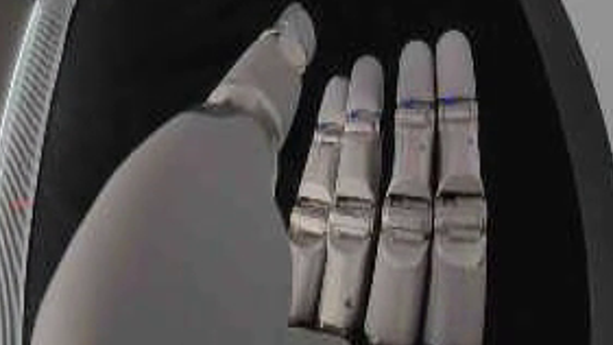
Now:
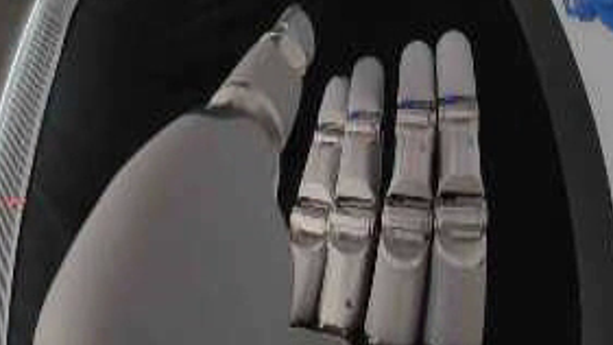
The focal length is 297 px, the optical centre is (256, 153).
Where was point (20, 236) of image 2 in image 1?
[31, 239]
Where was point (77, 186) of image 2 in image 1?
[85, 182]
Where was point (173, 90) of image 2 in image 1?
[175, 78]
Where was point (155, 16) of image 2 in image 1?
[154, 8]
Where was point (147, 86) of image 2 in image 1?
[149, 77]
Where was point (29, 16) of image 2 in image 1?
[29, 20]
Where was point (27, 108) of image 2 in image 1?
[31, 111]
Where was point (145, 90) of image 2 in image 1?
[147, 81]
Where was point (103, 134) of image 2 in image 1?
[108, 128]
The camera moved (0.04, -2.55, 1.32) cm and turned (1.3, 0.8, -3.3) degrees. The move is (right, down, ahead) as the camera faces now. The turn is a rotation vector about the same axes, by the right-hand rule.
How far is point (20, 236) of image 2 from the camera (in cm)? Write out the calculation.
Match in image 1: (31, 239)
Lens distortion: too large to triangulate
Depth by eye ≈ 105.9 cm
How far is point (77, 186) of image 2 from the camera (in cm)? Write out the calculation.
Match in image 1: (85, 182)
Lens distortion: too large to triangulate
Depth by eye ≈ 92.9 cm
